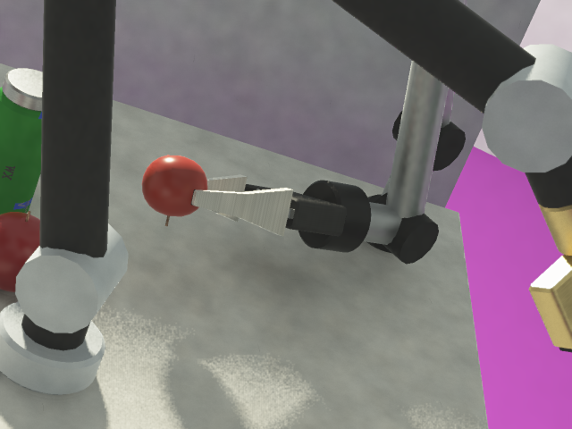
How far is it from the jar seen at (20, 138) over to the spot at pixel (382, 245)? approximately 0.44 m
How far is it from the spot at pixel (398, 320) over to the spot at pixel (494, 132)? approximately 0.54 m
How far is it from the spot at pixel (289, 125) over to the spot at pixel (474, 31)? approximately 0.84 m
